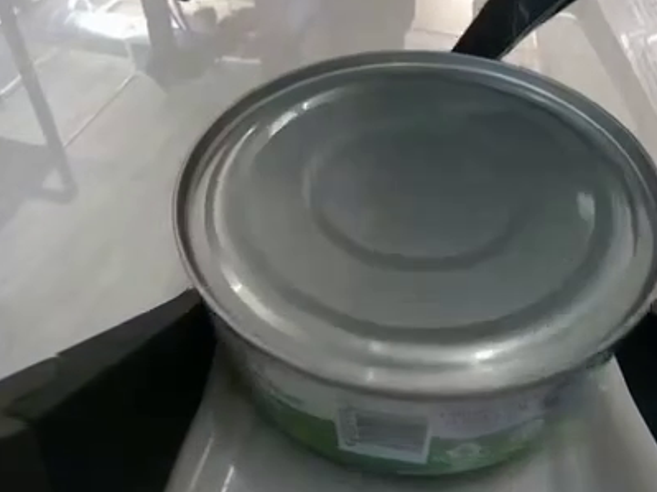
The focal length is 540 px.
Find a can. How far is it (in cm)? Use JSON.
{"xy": [424, 232], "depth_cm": 8.8}
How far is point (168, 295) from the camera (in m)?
0.11
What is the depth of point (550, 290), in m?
0.08
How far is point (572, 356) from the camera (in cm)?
7.6
